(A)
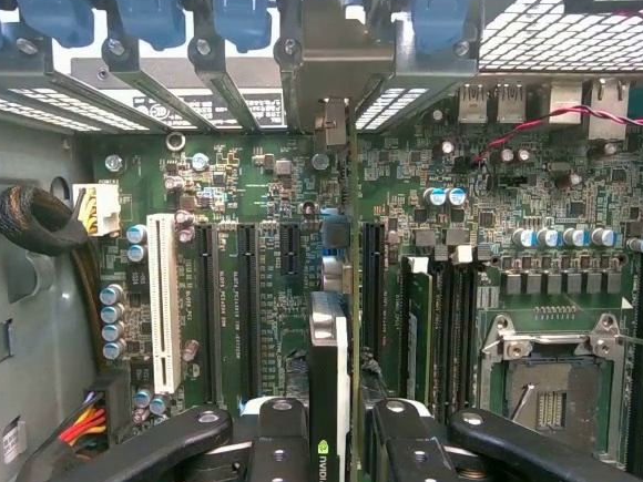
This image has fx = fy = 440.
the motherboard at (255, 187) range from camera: 8.4 inches
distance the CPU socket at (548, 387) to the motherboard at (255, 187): 7.2 inches
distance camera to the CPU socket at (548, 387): 9.1 inches
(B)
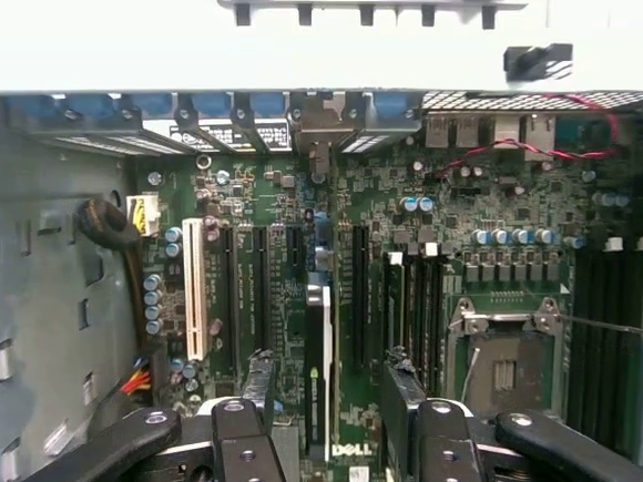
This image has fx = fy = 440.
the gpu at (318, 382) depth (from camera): 8.4 inches
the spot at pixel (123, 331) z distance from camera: 10.1 inches
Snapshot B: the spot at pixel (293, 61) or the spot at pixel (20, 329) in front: the spot at pixel (293, 61)
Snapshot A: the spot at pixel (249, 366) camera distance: 8.6 inches
